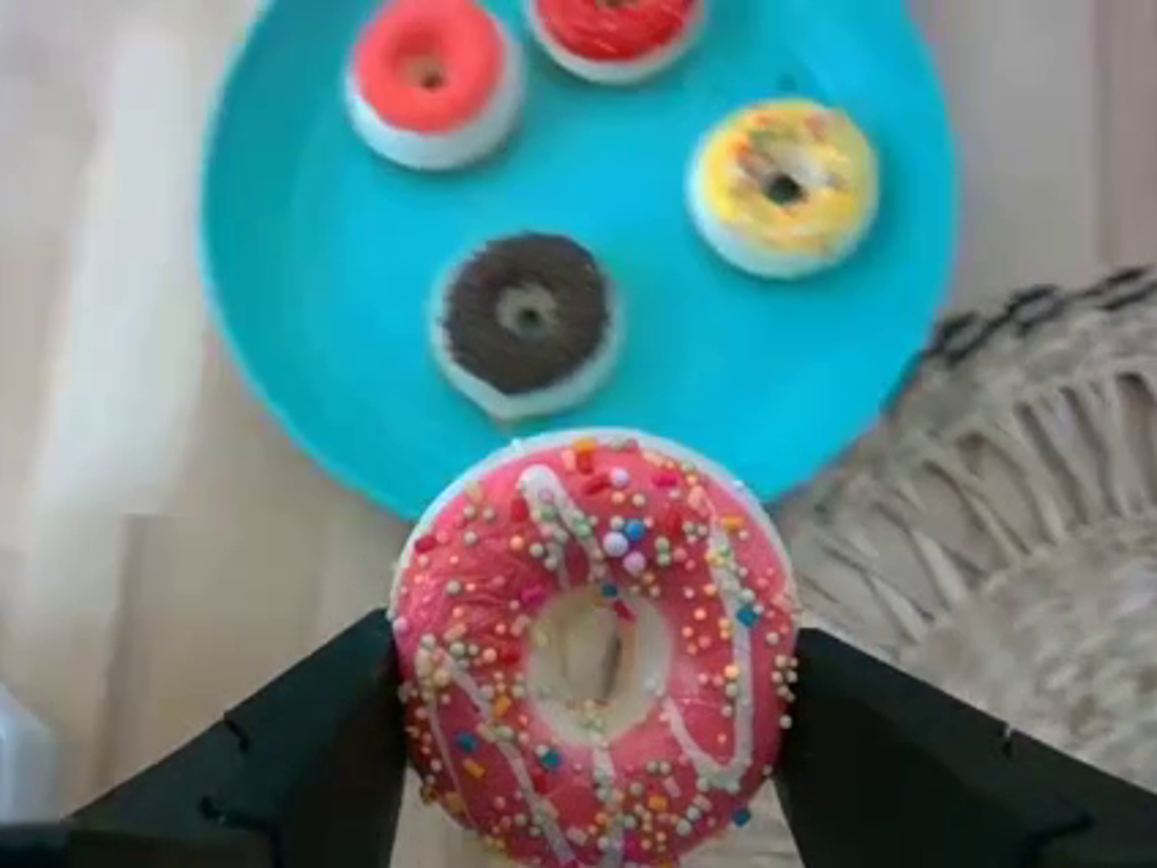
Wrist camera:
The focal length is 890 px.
**Edge to edge, how wide is the dark brown donut at (522, 317), in mm? Return JSON.**
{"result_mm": 45}

**Of the two, the teal plate and the pink-iced toy donut at (596, 604), which is closest to the camera? Return JSON.**
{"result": "pink-iced toy donut"}

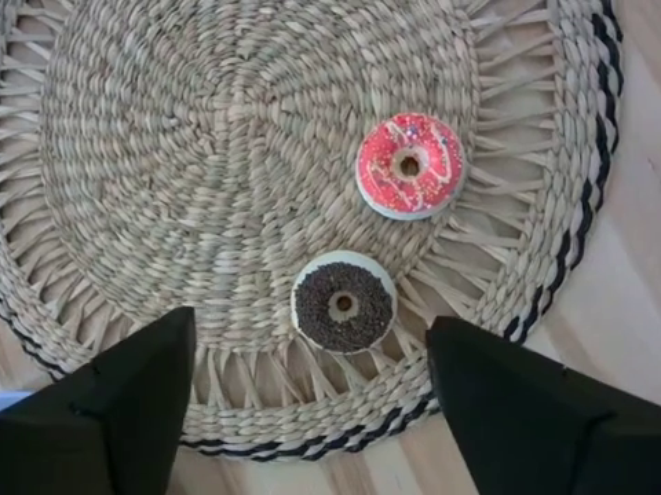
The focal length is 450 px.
**Edge to edge, how wide is the pink-iced donut, in mm? Return JSON.**
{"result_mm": 47}

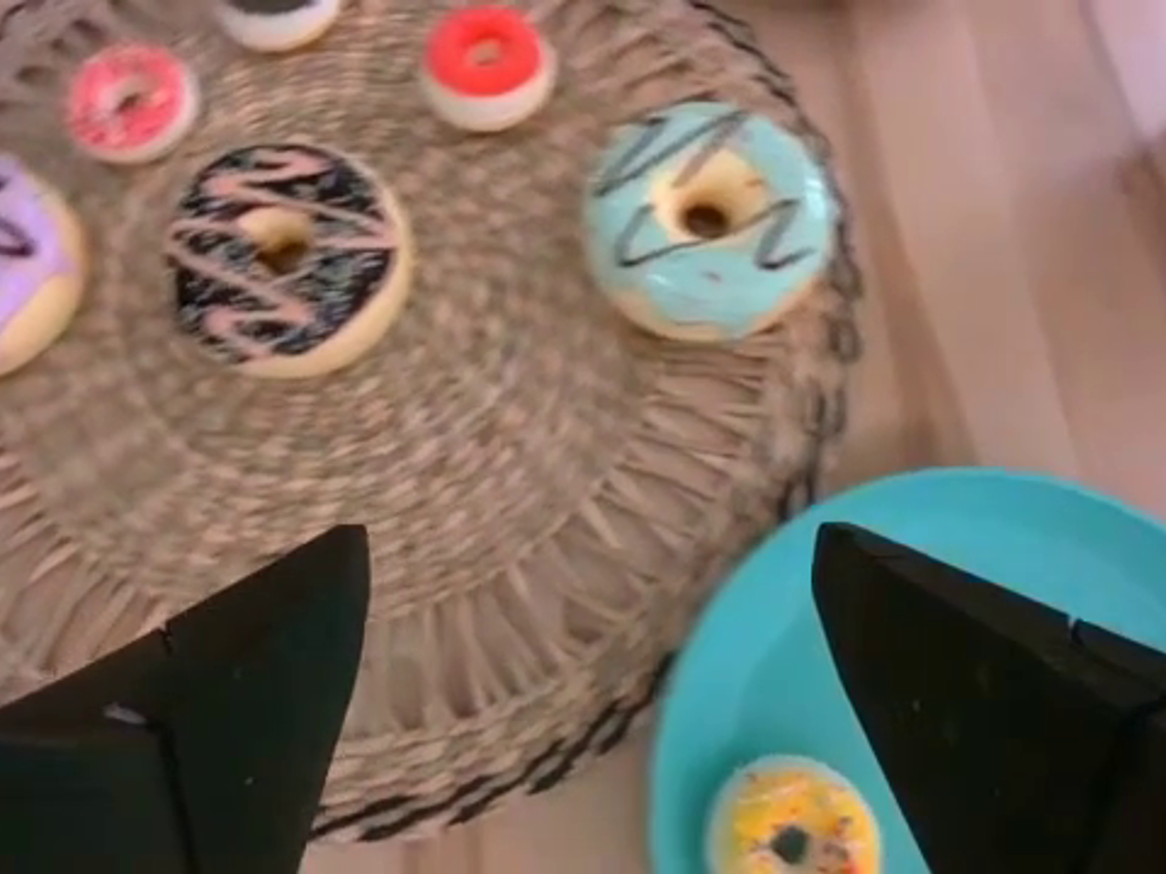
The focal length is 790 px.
**Edge to edge, how wide is the pale blue-green iced donut at (710, 217), in mm? Return JSON.**
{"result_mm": 79}

